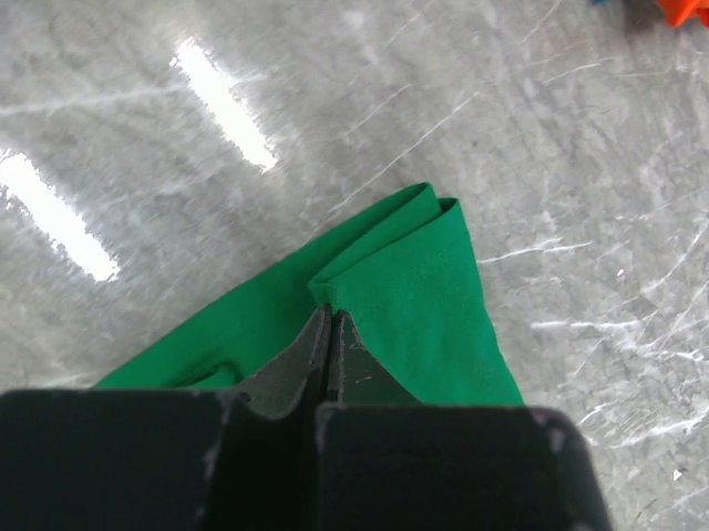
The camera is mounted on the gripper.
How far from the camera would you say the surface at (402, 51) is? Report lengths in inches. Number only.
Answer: 7.3
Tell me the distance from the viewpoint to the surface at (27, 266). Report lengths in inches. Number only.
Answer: 6.2
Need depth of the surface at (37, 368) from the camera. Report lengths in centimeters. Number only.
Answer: 16.7
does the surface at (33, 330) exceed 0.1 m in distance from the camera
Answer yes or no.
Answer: yes
